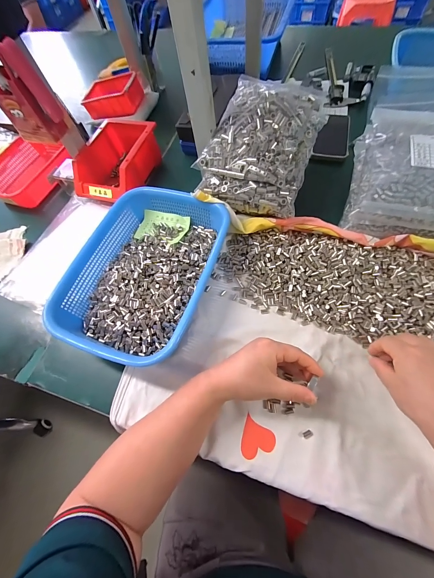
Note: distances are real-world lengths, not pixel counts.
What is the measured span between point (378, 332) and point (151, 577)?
1.668 feet

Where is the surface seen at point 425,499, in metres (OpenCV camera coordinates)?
(0.227, 0.229, 0.269)

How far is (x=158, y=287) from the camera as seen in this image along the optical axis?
39.1 cm

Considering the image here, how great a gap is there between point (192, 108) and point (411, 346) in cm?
42.9

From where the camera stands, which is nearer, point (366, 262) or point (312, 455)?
point (312, 455)

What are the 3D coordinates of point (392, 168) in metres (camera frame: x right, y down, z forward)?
(0.254, -0.173, 0.357)

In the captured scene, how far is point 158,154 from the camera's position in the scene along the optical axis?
54.7 centimetres

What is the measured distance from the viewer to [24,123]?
45.3 centimetres

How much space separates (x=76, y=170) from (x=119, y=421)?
0.476 m

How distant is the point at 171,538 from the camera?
394 millimetres

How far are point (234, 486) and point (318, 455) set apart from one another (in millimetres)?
185

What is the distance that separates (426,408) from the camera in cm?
24.5

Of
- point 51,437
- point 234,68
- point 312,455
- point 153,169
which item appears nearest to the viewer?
point 312,455

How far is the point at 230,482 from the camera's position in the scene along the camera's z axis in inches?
15.91

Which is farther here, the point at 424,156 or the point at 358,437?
the point at 424,156

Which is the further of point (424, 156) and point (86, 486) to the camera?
point (424, 156)

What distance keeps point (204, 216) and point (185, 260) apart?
0.094m

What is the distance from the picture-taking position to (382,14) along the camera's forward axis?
1580mm

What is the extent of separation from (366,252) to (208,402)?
1.099 feet

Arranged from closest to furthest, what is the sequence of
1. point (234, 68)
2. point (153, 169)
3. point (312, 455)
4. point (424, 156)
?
point (312, 455) < point (424, 156) < point (153, 169) < point (234, 68)

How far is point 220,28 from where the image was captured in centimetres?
75.6

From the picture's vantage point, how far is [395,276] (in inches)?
14.73

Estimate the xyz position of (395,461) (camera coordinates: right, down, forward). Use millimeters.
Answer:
(210, 202, 290)
